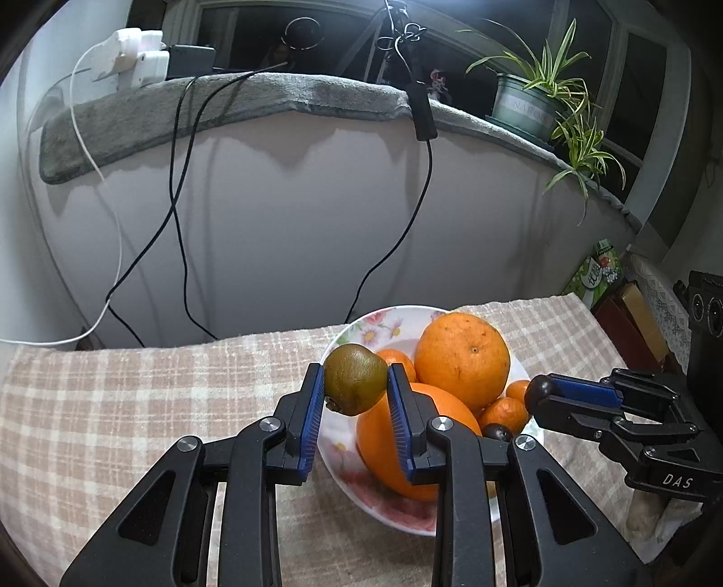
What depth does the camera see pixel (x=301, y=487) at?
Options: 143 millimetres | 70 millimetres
143 millimetres
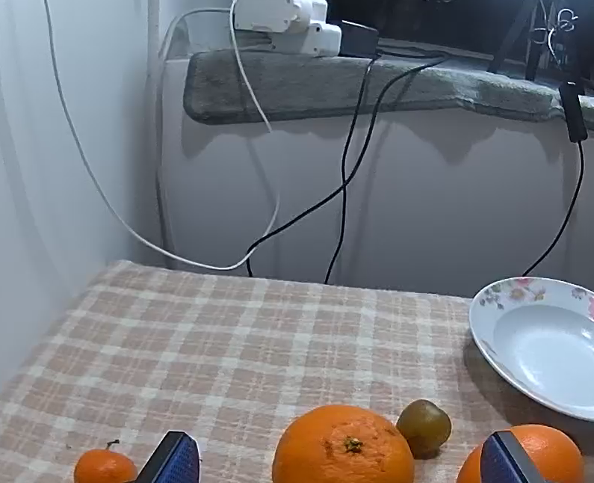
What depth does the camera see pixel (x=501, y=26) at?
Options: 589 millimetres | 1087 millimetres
1087 millimetres
